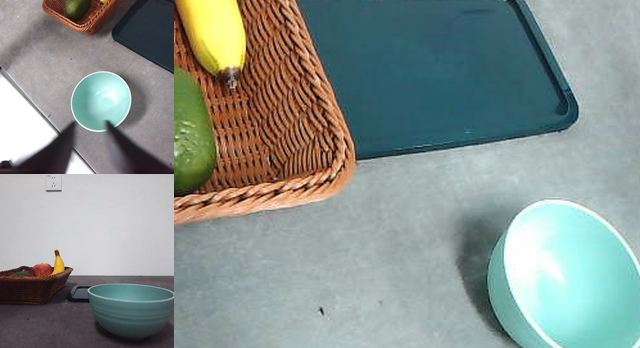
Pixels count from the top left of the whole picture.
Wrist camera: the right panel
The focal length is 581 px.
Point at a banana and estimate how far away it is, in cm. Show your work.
Location: (205, 5)
Edge pixels: (183, 23), (238, 7)
Apparent span = √((238 - 183)² + (23 - 7)²) = 57 px
True span ≈ 3.7 cm
Depth = focal length · true span / apparent span = 581 · 3.7 / 57 = 37.7 cm
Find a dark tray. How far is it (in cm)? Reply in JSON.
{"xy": [433, 65], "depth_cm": 50.3}
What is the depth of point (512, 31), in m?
0.56
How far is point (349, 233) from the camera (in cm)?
40.9
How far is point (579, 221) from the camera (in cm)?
43.6
